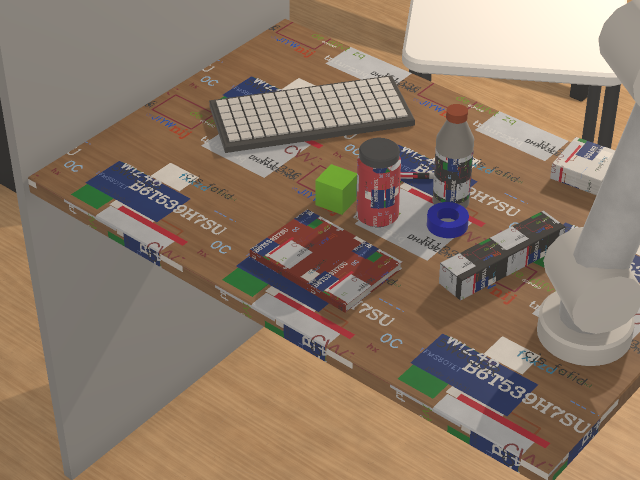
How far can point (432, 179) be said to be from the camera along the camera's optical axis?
2160 mm

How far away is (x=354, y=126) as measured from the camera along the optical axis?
7.355ft

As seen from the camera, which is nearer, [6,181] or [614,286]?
[614,286]

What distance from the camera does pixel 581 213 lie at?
2097 millimetres

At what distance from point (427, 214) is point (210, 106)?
17.14 inches

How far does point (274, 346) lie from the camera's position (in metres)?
2.85

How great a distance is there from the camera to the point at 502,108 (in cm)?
348.5

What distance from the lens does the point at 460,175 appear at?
6.754 ft

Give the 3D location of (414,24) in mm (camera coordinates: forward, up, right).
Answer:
(2902, 430, 189)

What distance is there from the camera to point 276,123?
7.360ft

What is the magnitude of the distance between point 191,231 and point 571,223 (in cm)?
54.3

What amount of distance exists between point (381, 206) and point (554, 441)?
453 mm

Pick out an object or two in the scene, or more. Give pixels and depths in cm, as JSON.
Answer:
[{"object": "jar", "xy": [378, 182], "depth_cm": 201.4}, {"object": "box", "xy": [582, 165], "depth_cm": 213.8}]

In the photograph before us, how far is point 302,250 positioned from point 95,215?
12.39 inches

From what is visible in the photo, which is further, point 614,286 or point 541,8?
point 541,8

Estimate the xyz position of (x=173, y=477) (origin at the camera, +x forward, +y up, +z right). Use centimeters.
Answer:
(259.0, -42.3, -26.1)

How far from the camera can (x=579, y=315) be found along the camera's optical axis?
1799 millimetres

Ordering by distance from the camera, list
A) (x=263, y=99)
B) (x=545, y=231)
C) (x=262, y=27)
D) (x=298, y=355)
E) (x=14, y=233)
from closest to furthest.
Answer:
(x=545, y=231)
(x=263, y=99)
(x=262, y=27)
(x=298, y=355)
(x=14, y=233)
